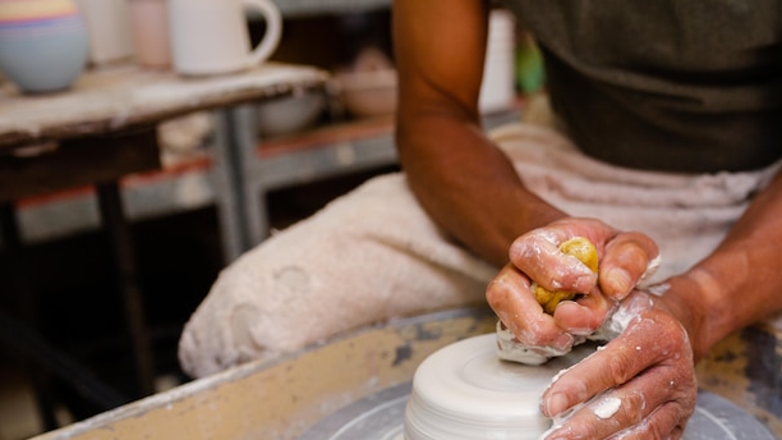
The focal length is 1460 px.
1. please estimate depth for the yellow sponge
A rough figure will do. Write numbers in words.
ninety-seven centimetres
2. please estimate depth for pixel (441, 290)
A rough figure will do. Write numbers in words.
one hundred thirty-one centimetres
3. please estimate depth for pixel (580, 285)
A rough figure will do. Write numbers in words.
ninety-six centimetres
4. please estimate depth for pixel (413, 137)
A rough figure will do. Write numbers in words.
one hundred thirty-six centimetres
